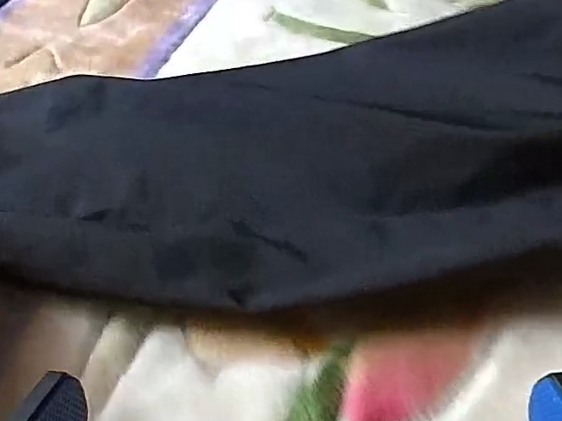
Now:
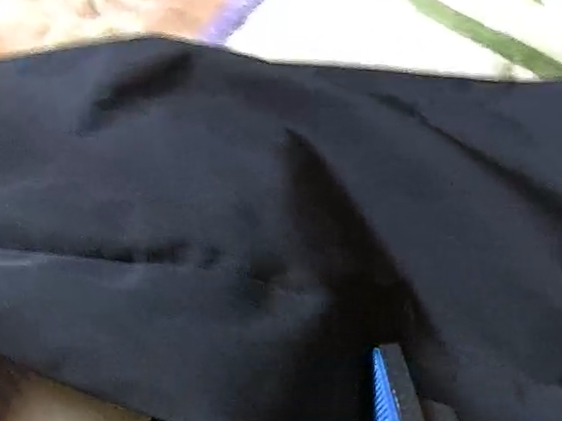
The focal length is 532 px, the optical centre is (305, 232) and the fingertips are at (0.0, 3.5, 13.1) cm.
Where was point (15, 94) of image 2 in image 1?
out of view
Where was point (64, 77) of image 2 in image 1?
[26, 110]
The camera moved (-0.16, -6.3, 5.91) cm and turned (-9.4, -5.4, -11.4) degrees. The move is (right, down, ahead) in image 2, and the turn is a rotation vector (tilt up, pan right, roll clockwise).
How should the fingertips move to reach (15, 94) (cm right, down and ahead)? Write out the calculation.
Match in image 1: out of view, so can't triangulate
Depth ≈ 13.8 cm
Right of the camera ≈ -8.7 cm
Down from the camera ≈ -4.1 cm
Offset = (right, down, depth) − fingertips = (-8.7, -4.1, 13.8) − (0.0, 3.5, 13.1) = (-8.7, -7.6, 0.7) cm
Between the fingers? no
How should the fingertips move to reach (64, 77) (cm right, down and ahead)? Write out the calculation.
Match in image 1: (26, 110)
Lens distortion: too large to triangulate
Depth ≈ 14.0 cm
Right of the camera ≈ -7.0 cm
Down from the camera ≈ -4.6 cm
Offset = (right, down, depth) − fingertips = (-7.0, -4.6, 14.0) − (0.0, 3.5, 13.1) = (-7.0, -8.1, 0.9) cm
Between the fingers? no
